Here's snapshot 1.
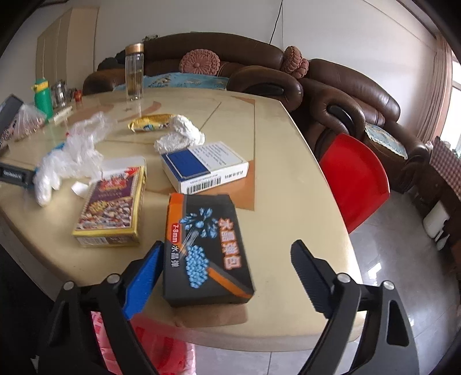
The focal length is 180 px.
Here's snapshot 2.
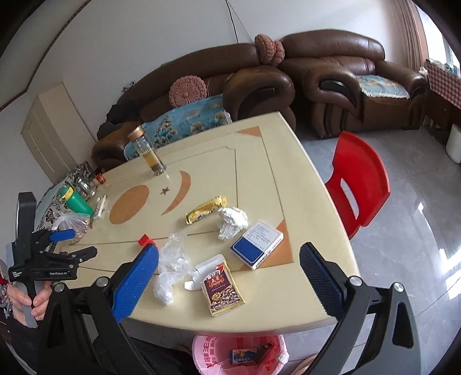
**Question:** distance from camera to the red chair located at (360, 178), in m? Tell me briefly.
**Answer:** The red chair located at (360, 178) sits about 0.415 meters away.

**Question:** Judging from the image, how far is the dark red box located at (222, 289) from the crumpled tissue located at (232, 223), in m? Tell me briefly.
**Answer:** Somewhere around 0.134 meters.

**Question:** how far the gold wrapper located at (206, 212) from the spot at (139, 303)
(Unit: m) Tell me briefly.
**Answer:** Around 0.274 meters.

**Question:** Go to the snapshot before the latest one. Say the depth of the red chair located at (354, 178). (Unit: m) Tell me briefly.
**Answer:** The camera is 0.352 meters from the red chair located at (354, 178).

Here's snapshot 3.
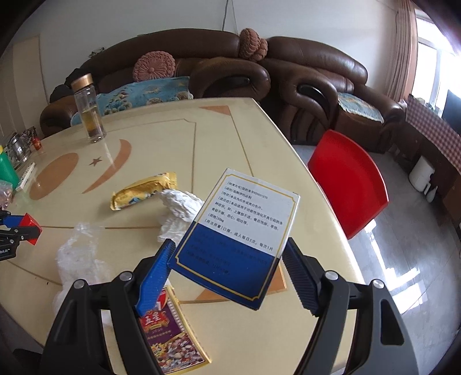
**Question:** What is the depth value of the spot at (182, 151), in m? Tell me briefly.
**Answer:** 0.343 meters or so.

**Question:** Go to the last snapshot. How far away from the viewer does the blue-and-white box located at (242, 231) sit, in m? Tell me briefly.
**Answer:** Roughly 0.108 meters from the viewpoint.

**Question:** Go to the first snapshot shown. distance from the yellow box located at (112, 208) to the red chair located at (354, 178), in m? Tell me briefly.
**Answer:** ~0.467 meters

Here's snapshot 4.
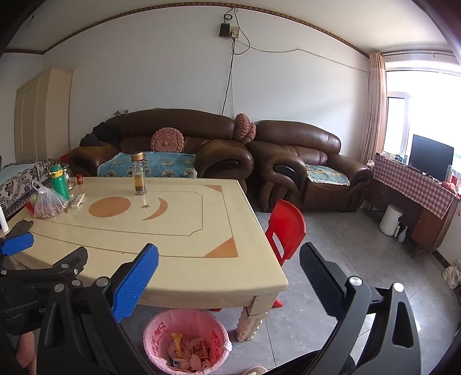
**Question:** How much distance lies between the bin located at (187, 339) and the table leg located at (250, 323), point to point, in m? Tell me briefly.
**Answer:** It's about 0.301 meters.

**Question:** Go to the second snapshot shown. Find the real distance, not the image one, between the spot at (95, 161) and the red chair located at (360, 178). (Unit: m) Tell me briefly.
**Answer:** approx 2.029 meters

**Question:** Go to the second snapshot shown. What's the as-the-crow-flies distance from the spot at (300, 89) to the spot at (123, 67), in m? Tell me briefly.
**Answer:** They're about 1.964 meters apart.

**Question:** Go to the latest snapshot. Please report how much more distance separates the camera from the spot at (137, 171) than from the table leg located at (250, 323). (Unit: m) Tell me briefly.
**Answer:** By about 0.251 meters.

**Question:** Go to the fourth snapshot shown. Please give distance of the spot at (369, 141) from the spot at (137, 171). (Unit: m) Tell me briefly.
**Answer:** Best guess: 3.230 meters.

